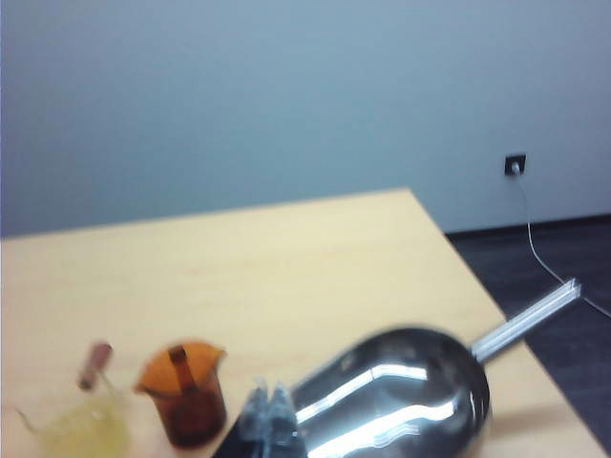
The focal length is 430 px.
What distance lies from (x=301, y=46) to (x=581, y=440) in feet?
5.15

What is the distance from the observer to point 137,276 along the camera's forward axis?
1.946 ft

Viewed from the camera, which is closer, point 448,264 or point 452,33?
point 448,264

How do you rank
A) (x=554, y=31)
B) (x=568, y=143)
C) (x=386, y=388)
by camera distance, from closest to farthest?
1. (x=386, y=388)
2. (x=554, y=31)
3. (x=568, y=143)

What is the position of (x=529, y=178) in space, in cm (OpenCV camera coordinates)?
(98.0, -21.9, 195.8)

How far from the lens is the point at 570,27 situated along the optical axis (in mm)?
1700

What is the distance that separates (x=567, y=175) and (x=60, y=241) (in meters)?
2.02

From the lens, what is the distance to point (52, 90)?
1.59 metres

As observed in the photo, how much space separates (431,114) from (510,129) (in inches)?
14.28

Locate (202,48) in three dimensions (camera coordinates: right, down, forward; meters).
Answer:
(-0.393, -0.653, 1.586)

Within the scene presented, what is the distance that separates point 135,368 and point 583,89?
79.96 inches

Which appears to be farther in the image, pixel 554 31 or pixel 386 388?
pixel 554 31

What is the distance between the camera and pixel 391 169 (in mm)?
1869

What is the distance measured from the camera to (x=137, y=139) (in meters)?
1.69

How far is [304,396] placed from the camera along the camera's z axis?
13.57 inches

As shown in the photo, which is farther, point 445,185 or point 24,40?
point 445,185

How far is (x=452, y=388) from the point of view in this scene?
0.32m

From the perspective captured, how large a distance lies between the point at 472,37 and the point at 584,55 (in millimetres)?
487

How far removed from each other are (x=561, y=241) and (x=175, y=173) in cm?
168.4

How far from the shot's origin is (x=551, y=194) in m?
2.00

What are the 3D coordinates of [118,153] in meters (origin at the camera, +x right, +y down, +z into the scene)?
(-0.749, -0.290, 1.700)

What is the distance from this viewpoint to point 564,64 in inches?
69.29

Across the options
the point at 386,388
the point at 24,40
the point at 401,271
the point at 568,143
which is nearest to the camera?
the point at 386,388
